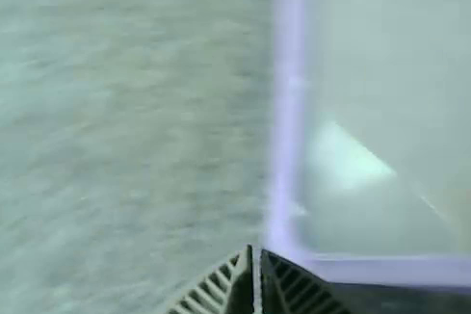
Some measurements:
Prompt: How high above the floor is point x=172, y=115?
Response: 0 mm

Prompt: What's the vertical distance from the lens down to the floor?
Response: 188 mm

